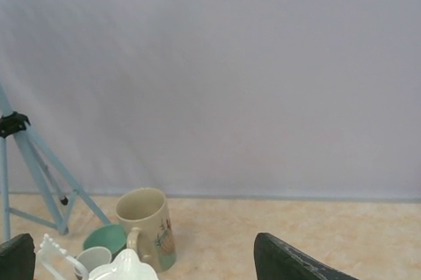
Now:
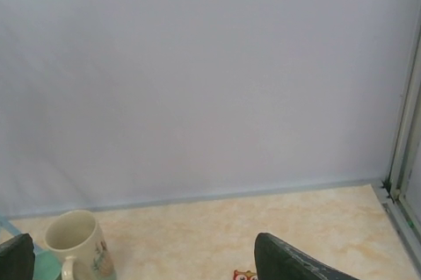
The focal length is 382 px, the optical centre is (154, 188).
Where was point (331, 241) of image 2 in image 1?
[405, 255]
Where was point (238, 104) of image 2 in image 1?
[320, 104]
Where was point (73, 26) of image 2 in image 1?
[167, 16]
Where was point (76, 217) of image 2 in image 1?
[147, 194]
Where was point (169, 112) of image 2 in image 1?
[248, 107]
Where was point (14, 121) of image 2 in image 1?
[101, 103]
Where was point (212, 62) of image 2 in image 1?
[298, 60]
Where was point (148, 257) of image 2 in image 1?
[209, 245]
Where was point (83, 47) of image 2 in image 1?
[174, 37]
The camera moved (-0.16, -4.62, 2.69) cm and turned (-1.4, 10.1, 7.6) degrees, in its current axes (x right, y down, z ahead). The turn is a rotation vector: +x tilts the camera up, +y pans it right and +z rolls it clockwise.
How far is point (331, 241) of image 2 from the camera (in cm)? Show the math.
Match in image 1: (405, 255)
Lens distortion: small
Without the rotation = (405, 255) rotated by (1.4, -10.1, -7.6) degrees = (323, 213)
Shift in y = 213 - 241 = -28 px
Pixels from centre = 213 - 188 = 25 px
Depth = (focal length * move down - pixels from centre * move ahead) / shift = (382 * (-4.62) - 25 * 2.69) / (-28) = (-1764.84 - 67.25) / (-28) = -1832.09 / (-28) = 65.4 cm
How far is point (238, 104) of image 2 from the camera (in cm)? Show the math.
Match in image 1: (320, 104)
Lens distortion: small
Without the rotation = (320, 104) rotated by (1.4, -10.1, -7.6) degrees = (234, 83)
Shift in y = 83 - 104 = -21 px
Pixels from centre = 83 - 188 = -105 px
Depth = (focal length * move down - pixels from centre * move ahead) / shift = (382 * (-4.62) - (-105) * 2.69) / (-21) = (-1764.84 - (-282.45)) / (-21) = -1482.39 / (-21) = 70.6 cm
